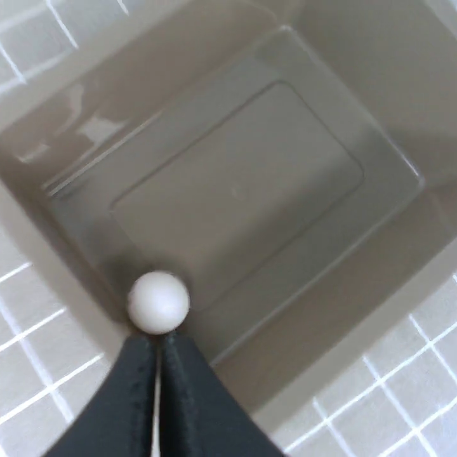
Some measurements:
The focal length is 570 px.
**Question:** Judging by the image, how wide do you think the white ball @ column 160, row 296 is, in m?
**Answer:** It's about 0.039 metres across.

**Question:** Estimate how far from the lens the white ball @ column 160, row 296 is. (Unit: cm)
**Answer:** Close to 35.8 centimetres.

